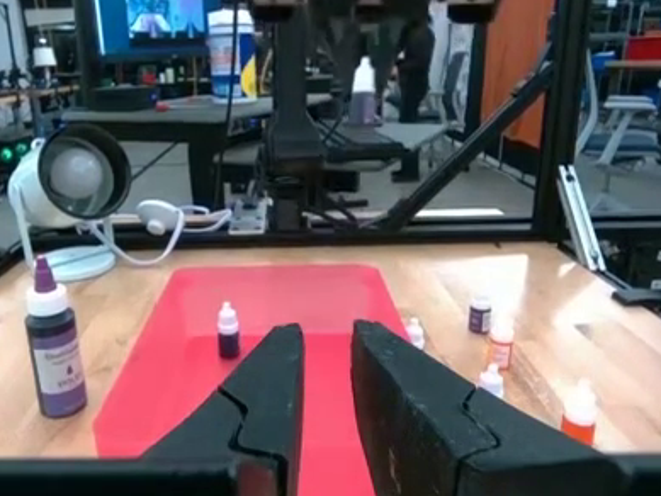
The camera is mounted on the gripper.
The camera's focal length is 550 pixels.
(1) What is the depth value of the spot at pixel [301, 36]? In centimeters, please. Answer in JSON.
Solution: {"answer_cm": 68.1}
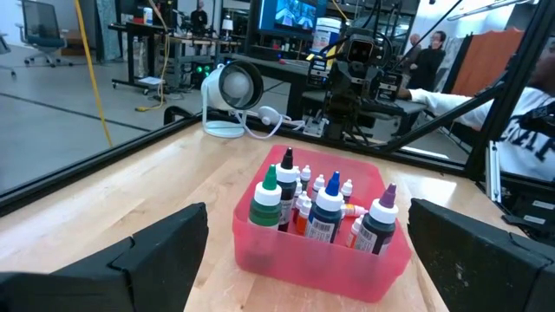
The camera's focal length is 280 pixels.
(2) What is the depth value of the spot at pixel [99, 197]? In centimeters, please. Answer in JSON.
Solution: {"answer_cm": 39.2}
